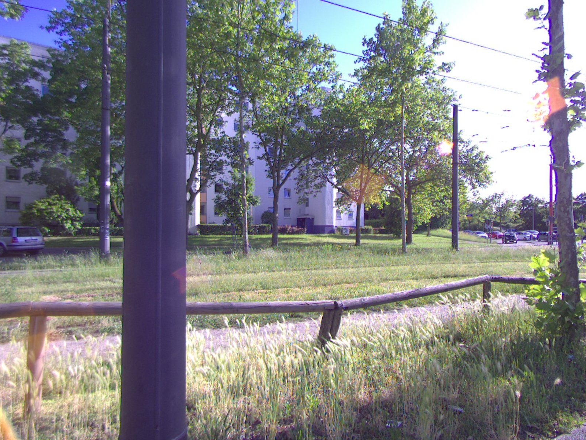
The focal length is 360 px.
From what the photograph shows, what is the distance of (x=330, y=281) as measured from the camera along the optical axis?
8933 millimetres

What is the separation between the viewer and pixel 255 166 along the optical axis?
1977 inches

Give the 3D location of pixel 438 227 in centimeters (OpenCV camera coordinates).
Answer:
(2583, 135, 6373)

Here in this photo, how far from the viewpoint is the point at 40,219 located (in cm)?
3268

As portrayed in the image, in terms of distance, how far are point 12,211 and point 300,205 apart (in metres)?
34.1

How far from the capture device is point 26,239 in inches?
706

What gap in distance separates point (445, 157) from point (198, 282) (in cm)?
2596

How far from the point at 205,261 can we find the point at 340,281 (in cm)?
513

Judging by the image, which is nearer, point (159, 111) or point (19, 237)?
point (159, 111)

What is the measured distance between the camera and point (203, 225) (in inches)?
1603

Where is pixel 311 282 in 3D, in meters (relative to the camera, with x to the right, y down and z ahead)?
(0.44, 1.46, 8.69)

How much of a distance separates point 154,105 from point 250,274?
787 centimetres

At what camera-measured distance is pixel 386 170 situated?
32.9m

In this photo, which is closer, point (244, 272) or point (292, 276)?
point (292, 276)

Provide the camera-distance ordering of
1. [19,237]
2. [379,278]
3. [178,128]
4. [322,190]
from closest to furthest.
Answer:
[178,128]
[379,278]
[19,237]
[322,190]

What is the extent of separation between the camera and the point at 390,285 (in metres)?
8.02

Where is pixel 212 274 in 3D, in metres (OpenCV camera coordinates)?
(-2.18, 1.41, 9.81)

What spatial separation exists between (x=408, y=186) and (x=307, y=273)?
29.1 metres

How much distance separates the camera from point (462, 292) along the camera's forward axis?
7489 millimetres

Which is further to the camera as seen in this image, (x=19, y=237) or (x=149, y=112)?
(x=19, y=237)

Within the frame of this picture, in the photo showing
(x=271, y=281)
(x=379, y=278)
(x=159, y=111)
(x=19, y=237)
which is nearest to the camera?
(x=159, y=111)

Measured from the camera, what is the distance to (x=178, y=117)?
2021 millimetres

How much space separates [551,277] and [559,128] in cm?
172
